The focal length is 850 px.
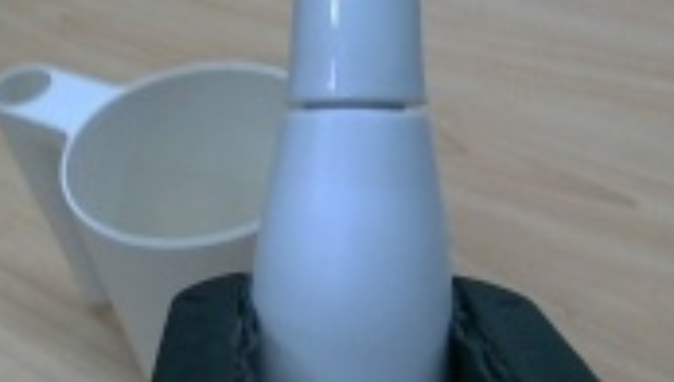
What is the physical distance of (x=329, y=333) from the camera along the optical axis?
0.087m

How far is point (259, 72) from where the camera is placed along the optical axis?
0.251 metres

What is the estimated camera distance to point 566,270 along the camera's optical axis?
315 mm

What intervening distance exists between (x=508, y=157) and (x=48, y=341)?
0.201 m

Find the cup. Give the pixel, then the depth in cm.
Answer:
(177, 196), 26.4 cm

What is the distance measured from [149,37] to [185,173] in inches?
8.52

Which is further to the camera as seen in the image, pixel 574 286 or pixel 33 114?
pixel 574 286

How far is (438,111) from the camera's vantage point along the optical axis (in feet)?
1.284

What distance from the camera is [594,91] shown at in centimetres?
39.3

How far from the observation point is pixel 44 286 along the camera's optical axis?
327 mm

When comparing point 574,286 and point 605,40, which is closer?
point 574,286

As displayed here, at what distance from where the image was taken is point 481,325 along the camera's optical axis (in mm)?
93

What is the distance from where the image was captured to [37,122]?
0.806ft

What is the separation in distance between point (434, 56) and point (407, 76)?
1.108 ft

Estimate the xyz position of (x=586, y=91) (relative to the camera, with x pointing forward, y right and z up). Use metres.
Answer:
(0.394, 0.110, 0.043)

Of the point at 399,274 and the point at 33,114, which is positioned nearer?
the point at 399,274

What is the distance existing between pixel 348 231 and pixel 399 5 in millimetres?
25

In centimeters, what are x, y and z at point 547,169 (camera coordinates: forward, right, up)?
(35.7, 8.5, 0.8)
